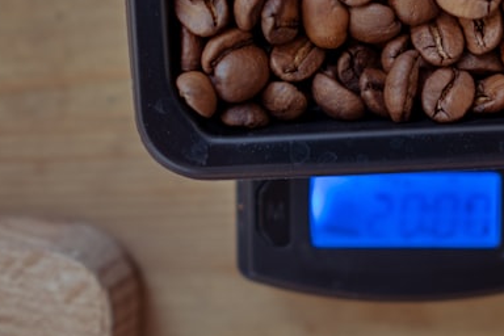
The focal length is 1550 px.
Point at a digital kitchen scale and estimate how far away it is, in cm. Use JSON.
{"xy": [407, 232], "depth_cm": 30.9}
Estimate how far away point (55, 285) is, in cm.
31.1
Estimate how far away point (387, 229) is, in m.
0.308
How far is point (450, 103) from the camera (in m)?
0.245
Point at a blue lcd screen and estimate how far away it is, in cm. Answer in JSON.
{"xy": [406, 210], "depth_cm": 30.6}
